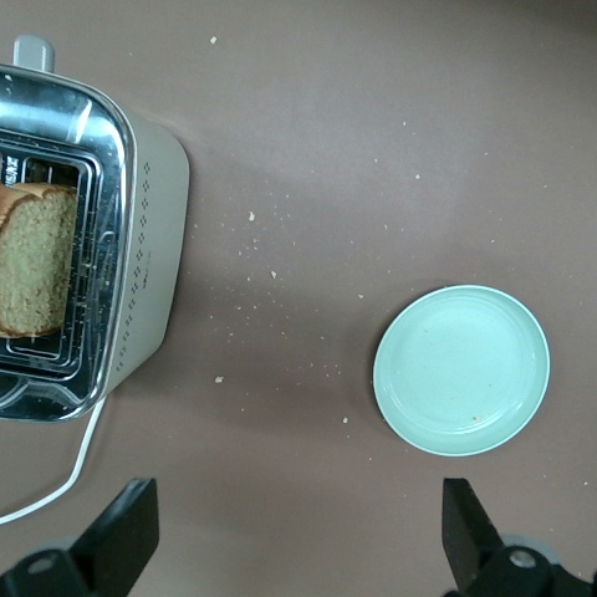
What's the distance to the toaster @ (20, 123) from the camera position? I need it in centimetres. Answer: 31.6 cm.
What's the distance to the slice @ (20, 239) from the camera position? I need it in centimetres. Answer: 30.8 cm.
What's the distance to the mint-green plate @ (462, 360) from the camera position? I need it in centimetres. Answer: 54.9 cm.
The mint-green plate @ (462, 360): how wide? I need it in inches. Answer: 7.9 in.
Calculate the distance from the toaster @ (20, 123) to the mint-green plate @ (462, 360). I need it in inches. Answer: 18.2 in.
